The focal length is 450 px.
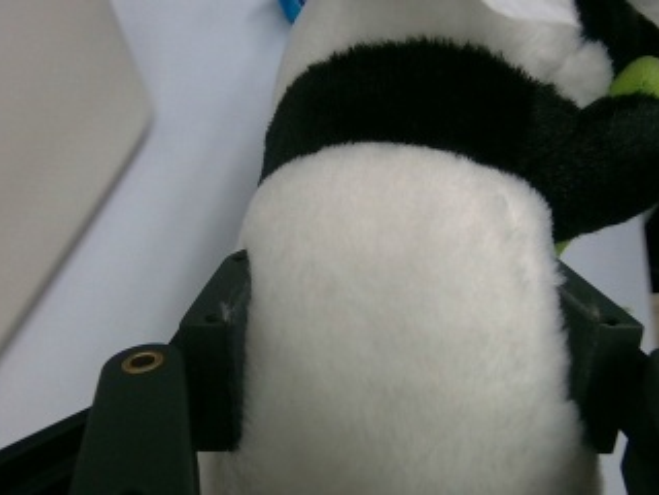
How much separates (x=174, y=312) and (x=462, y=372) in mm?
193

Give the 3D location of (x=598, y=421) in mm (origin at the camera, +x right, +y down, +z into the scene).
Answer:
(44, 29, 71)

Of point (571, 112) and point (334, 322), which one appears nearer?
point (334, 322)

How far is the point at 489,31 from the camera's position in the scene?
9.9 centimetres

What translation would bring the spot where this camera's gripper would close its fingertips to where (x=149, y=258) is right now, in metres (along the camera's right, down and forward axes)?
(-0.113, -0.001, 0.137)

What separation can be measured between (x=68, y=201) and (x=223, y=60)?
0.154 m

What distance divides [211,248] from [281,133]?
164 mm

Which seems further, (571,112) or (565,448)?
(571,112)

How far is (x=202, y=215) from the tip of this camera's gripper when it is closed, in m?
0.176

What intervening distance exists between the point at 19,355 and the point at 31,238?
0.059 metres

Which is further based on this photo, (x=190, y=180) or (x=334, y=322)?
(x=190, y=180)

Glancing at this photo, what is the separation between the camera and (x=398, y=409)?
0.234 ft

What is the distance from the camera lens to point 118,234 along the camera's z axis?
0.843 ft

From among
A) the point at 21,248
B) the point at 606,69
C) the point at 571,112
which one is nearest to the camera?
the point at 571,112

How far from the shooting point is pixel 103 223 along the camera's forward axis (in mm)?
260

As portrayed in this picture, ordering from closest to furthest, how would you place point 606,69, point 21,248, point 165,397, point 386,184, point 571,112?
point 165,397, point 386,184, point 571,112, point 606,69, point 21,248

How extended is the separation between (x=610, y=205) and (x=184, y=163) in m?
0.239

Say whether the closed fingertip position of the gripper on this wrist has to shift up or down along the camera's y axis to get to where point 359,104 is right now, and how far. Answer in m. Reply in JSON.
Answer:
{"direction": "up", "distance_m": 0.036}

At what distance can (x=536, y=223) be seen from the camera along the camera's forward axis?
82 mm

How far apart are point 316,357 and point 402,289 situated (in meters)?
0.019

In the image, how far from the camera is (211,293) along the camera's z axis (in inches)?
3.28

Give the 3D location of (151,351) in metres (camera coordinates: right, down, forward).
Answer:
(-0.028, 0.016, 0.072)

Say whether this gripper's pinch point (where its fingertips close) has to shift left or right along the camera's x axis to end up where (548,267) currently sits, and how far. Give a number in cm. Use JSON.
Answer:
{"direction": "right", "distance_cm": 2.7}

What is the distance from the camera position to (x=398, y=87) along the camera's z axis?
10.0 centimetres

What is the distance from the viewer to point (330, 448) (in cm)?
7.2

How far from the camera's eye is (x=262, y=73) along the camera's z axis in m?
0.319

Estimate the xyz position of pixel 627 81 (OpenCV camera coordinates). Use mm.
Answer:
(99, -55, 143)
